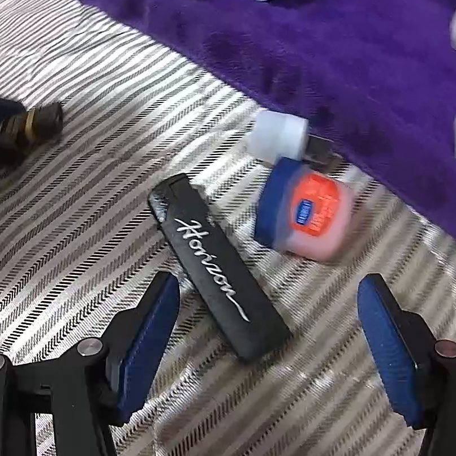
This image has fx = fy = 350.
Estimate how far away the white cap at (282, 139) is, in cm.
14.7
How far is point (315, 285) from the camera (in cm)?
13.0
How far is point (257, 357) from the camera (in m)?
0.108
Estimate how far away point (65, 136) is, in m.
0.161
